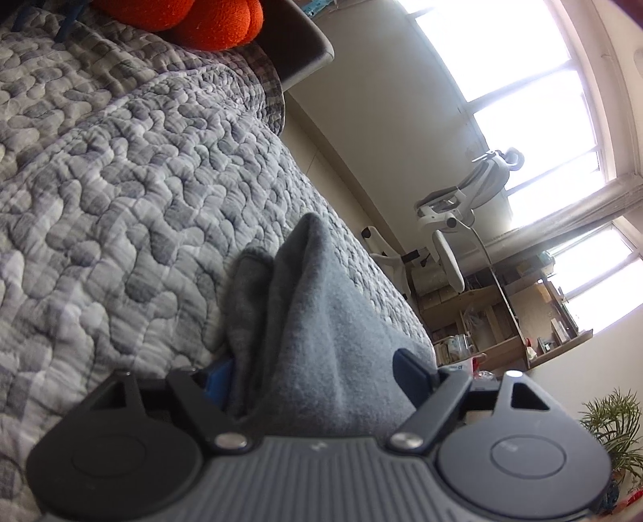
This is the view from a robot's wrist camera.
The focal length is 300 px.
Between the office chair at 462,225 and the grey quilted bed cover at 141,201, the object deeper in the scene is the office chair.
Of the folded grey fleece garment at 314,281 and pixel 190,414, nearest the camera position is pixel 190,414.
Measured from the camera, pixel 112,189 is 0.121 meters away.
